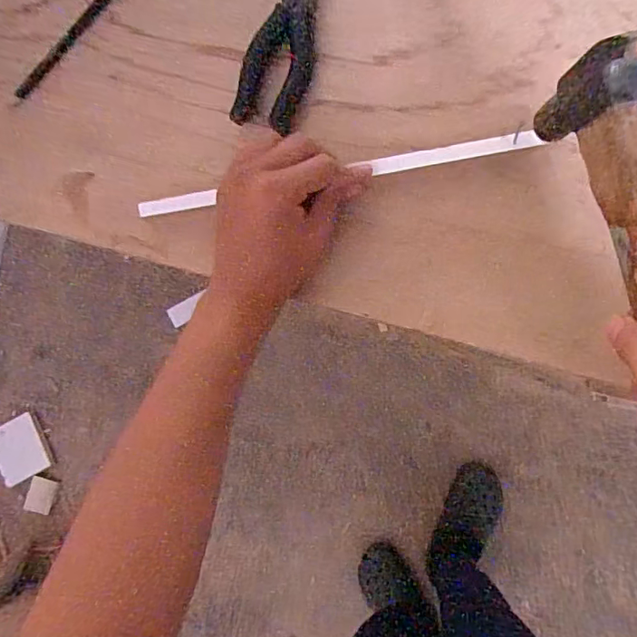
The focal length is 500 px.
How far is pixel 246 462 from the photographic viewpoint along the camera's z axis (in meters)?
1.102

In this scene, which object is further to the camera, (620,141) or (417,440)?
(417,440)

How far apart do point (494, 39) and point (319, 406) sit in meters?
0.850

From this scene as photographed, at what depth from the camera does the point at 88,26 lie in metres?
0.419

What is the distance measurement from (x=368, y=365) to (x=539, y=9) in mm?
806

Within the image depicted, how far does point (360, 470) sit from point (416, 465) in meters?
0.122

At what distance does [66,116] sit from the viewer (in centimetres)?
41.0

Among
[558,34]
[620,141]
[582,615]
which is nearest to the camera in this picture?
[620,141]

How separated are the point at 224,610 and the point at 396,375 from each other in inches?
24.64

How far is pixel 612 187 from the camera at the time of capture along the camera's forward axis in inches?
10.07

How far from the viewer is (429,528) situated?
3.371 feet

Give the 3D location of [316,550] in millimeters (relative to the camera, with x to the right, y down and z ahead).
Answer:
(-3, 504, 1073)

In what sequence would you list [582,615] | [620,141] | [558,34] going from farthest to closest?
[582,615]
[558,34]
[620,141]

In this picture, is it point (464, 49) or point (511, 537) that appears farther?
point (511, 537)

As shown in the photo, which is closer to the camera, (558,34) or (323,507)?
(558,34)

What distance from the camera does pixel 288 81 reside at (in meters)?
0.379

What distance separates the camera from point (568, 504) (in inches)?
39.40

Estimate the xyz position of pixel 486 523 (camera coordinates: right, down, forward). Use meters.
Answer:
(0.347, 0.425, 1.017)

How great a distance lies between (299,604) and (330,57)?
1.060 m

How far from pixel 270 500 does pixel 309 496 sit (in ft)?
0.282

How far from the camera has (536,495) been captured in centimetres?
101.0

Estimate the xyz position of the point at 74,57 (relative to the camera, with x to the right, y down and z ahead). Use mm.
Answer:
(-194, -207, 418)

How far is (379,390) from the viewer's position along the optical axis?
1093mm
